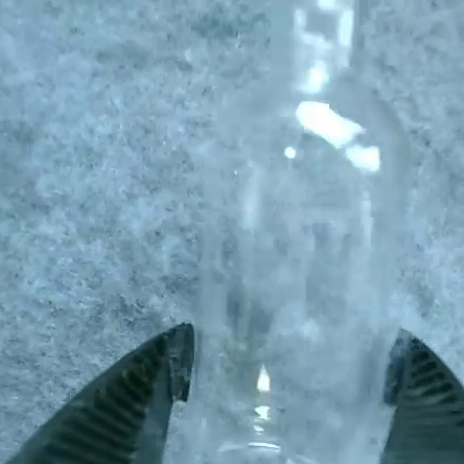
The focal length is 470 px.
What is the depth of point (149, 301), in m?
0.193
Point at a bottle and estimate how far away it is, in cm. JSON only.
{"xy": [305, 169], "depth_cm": 16.5}
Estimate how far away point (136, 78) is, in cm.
19.3
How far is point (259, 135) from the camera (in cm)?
16.7
